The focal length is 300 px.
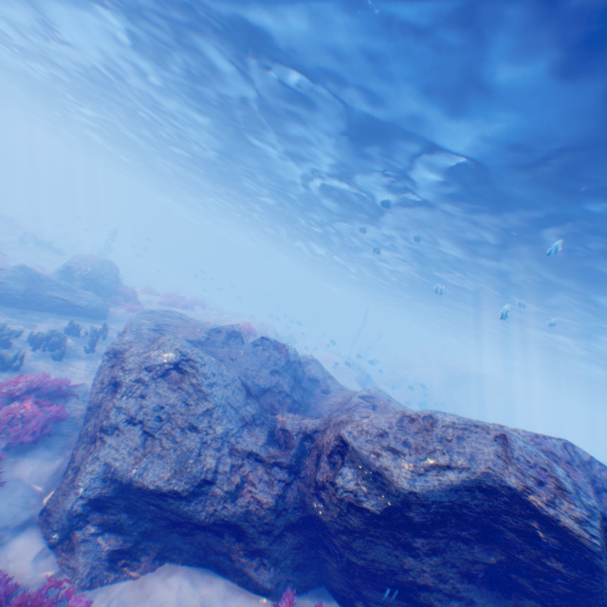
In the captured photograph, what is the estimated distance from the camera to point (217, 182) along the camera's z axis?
28641mm

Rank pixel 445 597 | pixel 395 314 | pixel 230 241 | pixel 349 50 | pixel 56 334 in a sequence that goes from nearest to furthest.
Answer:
pixel 445 597 → pixel 349 50 → pixel 56 334 → pixel 395 314 → pixel 230 241

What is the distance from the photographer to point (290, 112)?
12641 millimetres

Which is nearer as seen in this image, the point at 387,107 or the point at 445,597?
the point at 445,597

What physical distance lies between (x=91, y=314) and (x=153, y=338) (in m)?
9.52

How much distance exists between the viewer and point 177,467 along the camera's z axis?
19.3 feet

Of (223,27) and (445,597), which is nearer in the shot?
(445,597)

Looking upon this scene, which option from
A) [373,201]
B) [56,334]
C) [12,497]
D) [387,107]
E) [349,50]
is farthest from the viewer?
[373,201]

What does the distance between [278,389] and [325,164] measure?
11.5 meters

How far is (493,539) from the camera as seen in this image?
4484 mm

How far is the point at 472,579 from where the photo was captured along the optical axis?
4652 millimetres

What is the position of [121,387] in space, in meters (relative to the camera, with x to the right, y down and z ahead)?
(-4.24, 1.96, 7.09)

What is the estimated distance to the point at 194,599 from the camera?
5.09 m

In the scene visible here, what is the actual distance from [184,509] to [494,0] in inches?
448

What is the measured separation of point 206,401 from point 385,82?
33.2 ft

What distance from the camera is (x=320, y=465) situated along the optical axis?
5.79 m

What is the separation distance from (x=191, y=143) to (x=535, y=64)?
21.2 meters

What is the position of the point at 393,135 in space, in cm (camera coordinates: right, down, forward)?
(324, -609, 1098)

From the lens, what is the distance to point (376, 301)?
174ft

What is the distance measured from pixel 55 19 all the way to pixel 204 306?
1941 cm

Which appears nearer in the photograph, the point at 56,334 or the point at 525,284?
the point at 56,334

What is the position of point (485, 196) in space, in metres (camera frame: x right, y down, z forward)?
(7.07, -4.15, 11.81)

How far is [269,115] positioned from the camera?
1359cm
